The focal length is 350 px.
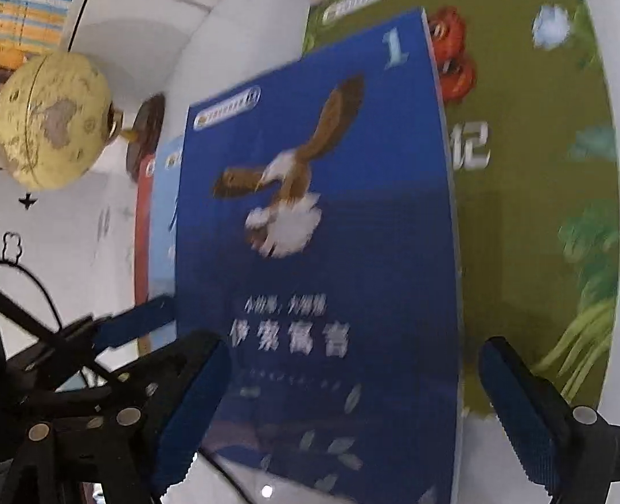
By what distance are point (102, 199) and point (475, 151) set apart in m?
0.901

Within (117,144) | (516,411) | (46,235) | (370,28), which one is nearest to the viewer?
(516,411)

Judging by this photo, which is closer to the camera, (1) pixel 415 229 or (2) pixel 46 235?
(1) pixel 415 229

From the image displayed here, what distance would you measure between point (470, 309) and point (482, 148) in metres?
0.060

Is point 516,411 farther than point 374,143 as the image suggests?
No

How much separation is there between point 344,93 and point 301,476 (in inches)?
7.40

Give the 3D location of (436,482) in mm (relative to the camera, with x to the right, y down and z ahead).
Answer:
(47, 91, 111)

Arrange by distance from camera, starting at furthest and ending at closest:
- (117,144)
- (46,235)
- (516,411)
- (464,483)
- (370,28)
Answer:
(46,235) > (117,144) > (370,28) > (464,483) > (516,411)

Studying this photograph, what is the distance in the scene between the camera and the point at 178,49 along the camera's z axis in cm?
43.4

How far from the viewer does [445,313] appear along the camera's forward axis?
0.388 ft

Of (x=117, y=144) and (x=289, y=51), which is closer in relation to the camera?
(x=289, y=51)

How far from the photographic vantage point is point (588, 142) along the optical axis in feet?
0.278

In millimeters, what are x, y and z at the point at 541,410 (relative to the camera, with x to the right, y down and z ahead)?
(55, 39, 66)

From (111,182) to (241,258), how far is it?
690 mm

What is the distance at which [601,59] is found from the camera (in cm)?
7.9

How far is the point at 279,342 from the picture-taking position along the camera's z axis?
164mm

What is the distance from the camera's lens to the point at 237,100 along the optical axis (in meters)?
0.199

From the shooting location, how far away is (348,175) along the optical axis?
0.149m

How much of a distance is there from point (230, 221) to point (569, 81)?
17.5 centimetres

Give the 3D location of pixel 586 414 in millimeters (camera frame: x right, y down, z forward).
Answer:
(66, 41, 60)

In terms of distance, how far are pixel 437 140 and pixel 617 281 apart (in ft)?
0.280

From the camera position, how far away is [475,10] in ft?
0.381

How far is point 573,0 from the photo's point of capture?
0.081 meters
